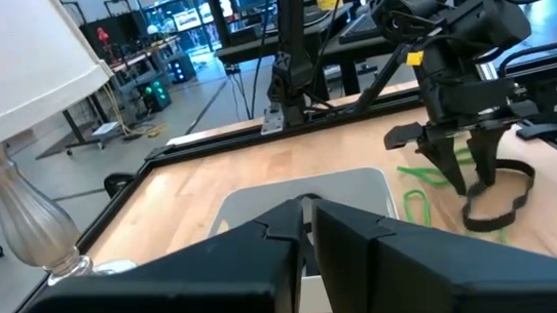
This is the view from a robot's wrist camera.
Prompt: Of the two, the spot at pixel (181, 9) and the spot at pixel (489, 134), which one is farther back?
Response: the spot at pixel (181, 9)

Prompt: Which one is closer up, the spot at pixel (105, 8) or the spot at pixel (245, 129)?
Response: the spot at pixel (245, 129)

Prompt: Hey, which is nearer the camera, the spot at pixel (114, 29) or the spot at pixel (369, 59)?
Response: the spot at pixel (369, 59)

Prompt: Where along the depth axis is the spot at pixel (180, 69), counting from the camera (meters)?
Response: ~4.76 meters

